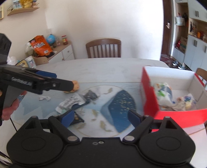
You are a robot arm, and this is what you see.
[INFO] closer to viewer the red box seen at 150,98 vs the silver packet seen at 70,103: The red box.
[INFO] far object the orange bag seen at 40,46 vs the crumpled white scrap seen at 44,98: The orange bag.
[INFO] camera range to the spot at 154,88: 14 in.
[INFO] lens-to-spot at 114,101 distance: 14 in.
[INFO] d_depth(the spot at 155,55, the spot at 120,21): 8 in.
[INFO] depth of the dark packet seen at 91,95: 14 in.
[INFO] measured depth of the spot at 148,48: 45 in.
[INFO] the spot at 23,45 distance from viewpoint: 28 in.
